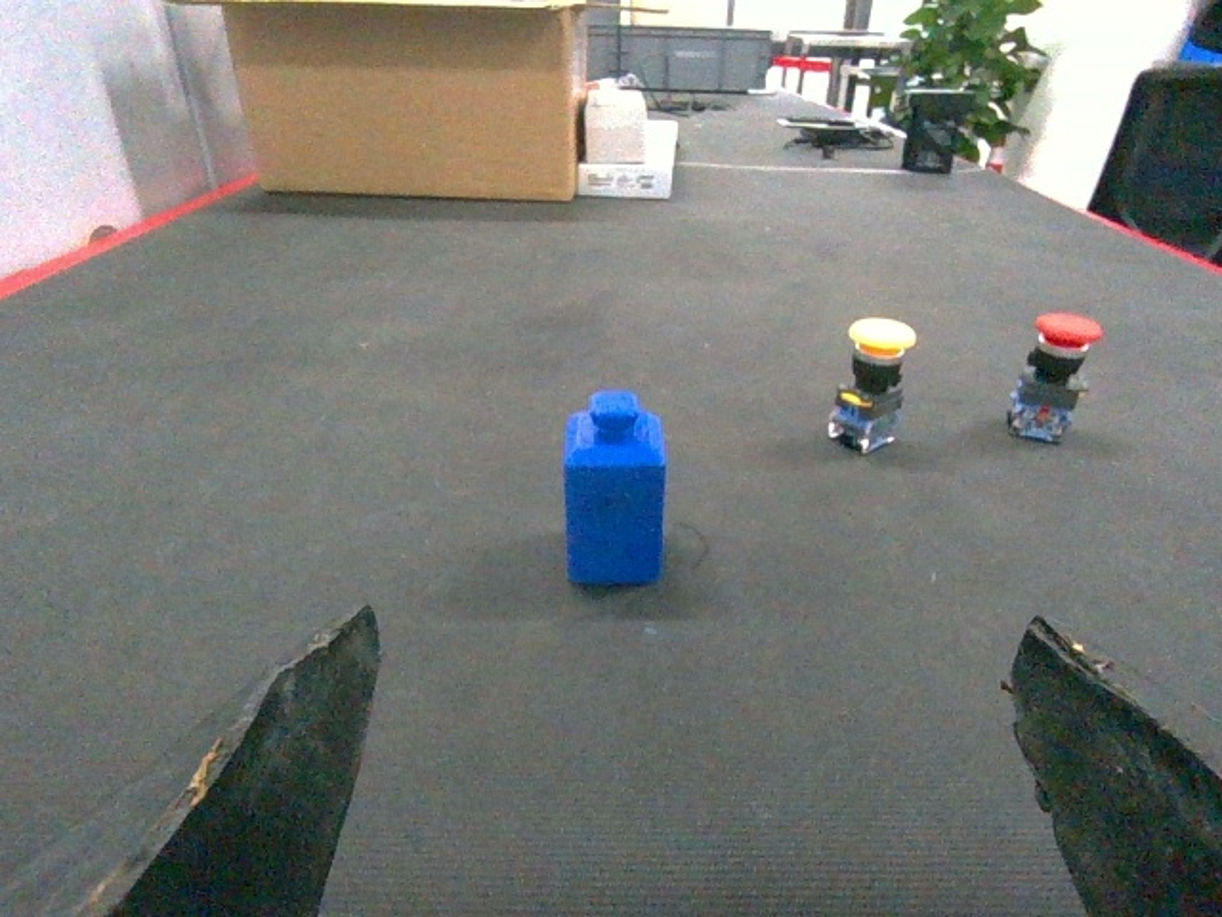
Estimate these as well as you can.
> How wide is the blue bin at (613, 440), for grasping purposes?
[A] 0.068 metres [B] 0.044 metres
B
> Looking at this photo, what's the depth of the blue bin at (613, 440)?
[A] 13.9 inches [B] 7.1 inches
A
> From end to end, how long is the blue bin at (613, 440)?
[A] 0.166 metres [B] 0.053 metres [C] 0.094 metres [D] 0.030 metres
C
